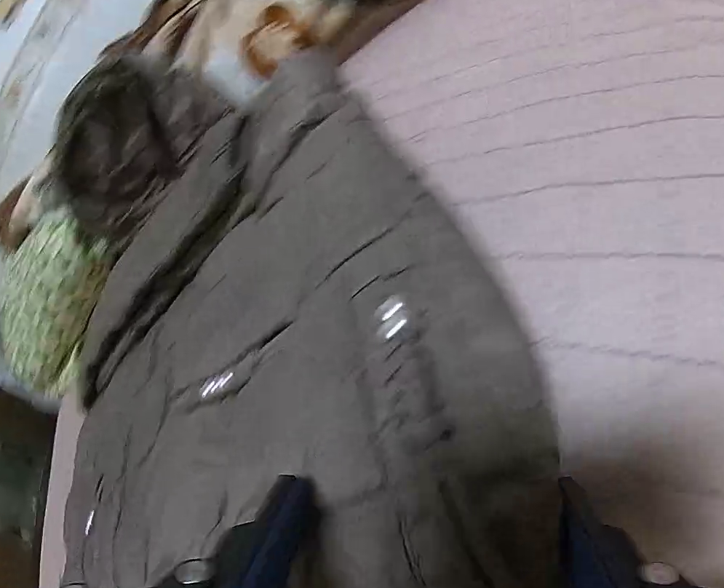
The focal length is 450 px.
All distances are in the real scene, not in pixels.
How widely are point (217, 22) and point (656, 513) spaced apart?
74.3 centimetres

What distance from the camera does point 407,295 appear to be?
0.490ft

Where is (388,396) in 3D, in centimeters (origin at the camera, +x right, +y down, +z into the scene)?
(0.7, 2.9, 12.4)

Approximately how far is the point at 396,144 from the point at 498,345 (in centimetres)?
21.7

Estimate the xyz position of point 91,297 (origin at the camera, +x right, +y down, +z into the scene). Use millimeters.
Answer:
(-531, -14, 760)

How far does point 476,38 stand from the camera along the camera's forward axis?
1.043ft

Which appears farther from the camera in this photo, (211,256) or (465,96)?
(211,256)

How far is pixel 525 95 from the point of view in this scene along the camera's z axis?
22.8cm

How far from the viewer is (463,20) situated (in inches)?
14.30

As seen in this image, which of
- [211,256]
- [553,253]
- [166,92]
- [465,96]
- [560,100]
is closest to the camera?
[553,253]

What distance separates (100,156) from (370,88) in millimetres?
401

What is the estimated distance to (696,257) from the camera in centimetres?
11.4

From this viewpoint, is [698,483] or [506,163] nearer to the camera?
[698,483]

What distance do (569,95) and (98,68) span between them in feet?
1.843

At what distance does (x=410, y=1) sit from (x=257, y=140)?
1.200 ft

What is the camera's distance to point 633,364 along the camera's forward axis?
11.6 centimetres

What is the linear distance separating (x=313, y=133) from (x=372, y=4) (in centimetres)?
35.7

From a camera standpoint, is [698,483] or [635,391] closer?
[698,483]

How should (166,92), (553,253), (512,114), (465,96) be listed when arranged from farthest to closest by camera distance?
(166,92) > (465,96) > (512,114) > (553,253)

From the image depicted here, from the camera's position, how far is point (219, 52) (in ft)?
1.897

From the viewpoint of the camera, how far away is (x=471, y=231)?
0.655 ft

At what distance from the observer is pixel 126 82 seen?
1.610 feet

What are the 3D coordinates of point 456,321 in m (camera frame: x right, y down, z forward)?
(0.029, 0.008, 0.135)
